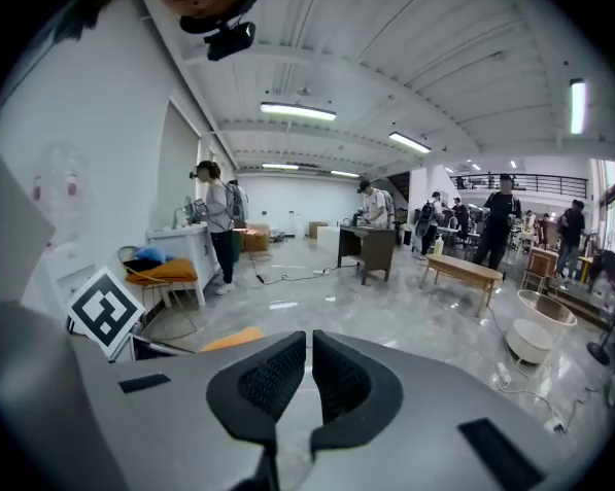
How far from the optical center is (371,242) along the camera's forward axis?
2.02m

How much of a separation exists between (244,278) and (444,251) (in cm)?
529.0

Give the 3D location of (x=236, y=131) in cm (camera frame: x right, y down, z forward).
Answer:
(-158.6, -258.2, 292.5)

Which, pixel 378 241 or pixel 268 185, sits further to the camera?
pixel 268 185

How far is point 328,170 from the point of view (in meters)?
5.87

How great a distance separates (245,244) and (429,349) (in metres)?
4.20

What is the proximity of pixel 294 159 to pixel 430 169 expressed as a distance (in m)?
4.73

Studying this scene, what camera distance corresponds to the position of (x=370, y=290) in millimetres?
1924

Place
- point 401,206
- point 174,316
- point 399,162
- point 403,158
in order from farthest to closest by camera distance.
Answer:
point 401,206
point 399,162
point 403,158
point 174,316

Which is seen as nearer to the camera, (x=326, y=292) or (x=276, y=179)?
(x=326, y=292)

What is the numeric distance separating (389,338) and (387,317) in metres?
0.31

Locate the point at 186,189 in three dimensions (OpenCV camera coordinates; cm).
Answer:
(-211.5, -100.3, 229.6)

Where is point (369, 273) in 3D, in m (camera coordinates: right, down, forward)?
(1.077, 0.479, 2.588)

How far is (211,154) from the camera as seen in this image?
3.39 meters

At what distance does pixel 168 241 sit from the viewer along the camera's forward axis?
4.141ft

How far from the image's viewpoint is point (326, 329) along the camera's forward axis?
121.5 centimetres

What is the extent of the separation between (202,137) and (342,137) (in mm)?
3302

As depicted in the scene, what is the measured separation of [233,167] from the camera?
526.5 cm

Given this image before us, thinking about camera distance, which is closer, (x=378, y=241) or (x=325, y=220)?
(x=378, y=241)

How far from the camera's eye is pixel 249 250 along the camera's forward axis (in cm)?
413.1

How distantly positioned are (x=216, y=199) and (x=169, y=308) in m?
1.34

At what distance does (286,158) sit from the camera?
16.583 ft

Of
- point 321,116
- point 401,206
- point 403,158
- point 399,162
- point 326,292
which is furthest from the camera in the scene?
point 401,206
